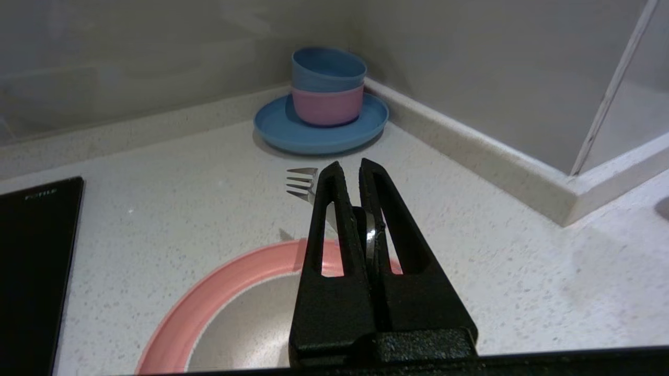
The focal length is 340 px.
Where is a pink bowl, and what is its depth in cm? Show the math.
Location: (326, 108)
Edges: (294, 107), (361, 105)
Span in pixels = √((361 - 294)² + (107 - 105)²) = 67 px
Physical span ≈ 9.2 cm
Depth = focal length · physical span / span in pixels = 340 · 9.2 / 67 = 46.7 cm
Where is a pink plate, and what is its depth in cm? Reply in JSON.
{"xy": [273, 261], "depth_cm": 24.8}
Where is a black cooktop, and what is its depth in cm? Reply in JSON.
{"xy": [40, 208], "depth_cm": 36.4}
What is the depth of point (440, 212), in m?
0.325
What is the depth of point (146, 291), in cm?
27.5
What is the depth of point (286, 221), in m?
0.330
